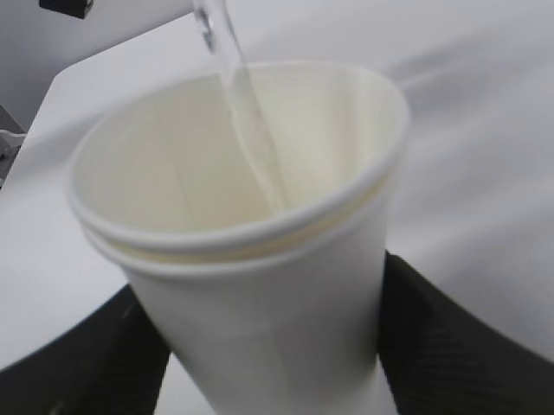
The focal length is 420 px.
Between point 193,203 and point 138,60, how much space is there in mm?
491

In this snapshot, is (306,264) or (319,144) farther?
(319,144)

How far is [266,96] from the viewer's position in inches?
4.70

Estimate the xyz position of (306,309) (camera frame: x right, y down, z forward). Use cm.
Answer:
(0.5, 2.2, 7.9)

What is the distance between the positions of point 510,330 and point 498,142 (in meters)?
0.118

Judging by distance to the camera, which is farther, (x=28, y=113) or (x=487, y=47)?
(x=28, y=113)

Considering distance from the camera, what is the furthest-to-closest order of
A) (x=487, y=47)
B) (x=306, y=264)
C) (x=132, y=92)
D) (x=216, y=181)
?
(x=132, y=92)
(x=487, y=47)
(x=216, y=181)
(x=306, y=264)

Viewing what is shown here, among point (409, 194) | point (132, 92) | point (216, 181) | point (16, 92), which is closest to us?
point (216, 181)

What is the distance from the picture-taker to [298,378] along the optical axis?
94mm

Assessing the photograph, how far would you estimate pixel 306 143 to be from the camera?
121 millimetres

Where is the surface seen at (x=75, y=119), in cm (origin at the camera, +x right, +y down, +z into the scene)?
(-22.7, -8.1, 47.8)

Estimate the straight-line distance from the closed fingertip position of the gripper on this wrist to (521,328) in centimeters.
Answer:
11.1

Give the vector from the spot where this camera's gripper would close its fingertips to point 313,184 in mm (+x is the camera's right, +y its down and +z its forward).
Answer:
(12, -28, 6)

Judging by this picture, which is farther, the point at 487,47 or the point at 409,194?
the point at 487,47

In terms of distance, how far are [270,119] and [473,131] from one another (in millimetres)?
181

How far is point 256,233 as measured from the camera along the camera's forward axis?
0.216 feet

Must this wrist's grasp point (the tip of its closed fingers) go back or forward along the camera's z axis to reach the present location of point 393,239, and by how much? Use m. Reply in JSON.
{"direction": "forward", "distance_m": 0.098}

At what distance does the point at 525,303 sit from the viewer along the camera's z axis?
0.576 feet

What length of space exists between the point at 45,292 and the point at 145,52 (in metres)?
0.387

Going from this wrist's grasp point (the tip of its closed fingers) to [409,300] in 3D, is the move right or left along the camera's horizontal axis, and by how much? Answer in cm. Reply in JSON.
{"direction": "right", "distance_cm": 2.9}

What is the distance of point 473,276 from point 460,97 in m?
0.143

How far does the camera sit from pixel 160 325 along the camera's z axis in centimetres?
9.7

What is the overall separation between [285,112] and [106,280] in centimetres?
20.0

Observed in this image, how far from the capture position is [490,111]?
10.49 inches

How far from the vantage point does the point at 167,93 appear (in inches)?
4.43

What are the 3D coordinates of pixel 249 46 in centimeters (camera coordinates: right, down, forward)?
(-3.2, -16.2, 47.3)

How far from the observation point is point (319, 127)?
4.55 inches
